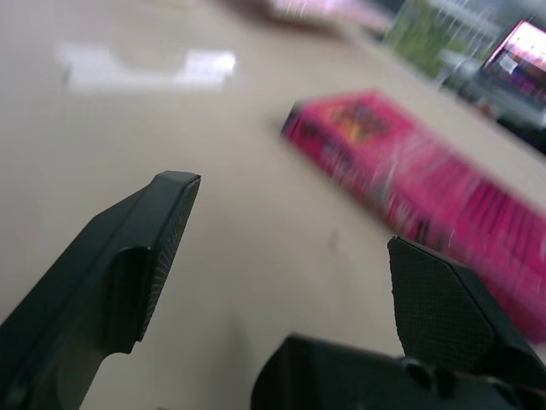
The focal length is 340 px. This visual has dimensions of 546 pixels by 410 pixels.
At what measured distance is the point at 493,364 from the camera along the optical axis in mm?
62

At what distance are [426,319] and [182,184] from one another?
0.07 metres

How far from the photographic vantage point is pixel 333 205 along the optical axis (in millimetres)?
218

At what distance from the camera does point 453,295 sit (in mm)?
73

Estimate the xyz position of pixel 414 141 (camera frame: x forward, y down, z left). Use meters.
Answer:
(0.284, -0.055, -0.120)

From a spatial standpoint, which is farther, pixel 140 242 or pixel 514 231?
pixel 514 231

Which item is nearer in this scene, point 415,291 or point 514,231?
point 415,291

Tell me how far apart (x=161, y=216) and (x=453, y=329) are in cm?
6.7

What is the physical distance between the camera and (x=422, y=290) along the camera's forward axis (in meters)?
0.08

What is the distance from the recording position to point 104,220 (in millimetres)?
66

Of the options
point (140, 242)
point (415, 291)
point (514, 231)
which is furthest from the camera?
point (514, 231)

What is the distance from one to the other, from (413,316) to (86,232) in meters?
0.08

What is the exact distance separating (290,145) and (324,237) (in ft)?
0.28

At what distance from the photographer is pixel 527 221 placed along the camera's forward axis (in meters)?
0.25

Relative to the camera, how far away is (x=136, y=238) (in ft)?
0.20

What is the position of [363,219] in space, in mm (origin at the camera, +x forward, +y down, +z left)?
(219, 9, -59)

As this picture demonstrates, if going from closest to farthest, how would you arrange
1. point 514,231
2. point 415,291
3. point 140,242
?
1. point 140,242
2. point 415,291
3. point 514,231

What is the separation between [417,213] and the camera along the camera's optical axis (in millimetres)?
210

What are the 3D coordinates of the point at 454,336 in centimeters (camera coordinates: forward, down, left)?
(7.1, 2.8, -3.9)

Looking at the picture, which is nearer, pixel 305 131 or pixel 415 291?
pixel 415 291

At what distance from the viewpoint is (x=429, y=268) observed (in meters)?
0.08

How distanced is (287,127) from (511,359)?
0.21 m

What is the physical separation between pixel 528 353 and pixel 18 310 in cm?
8.8
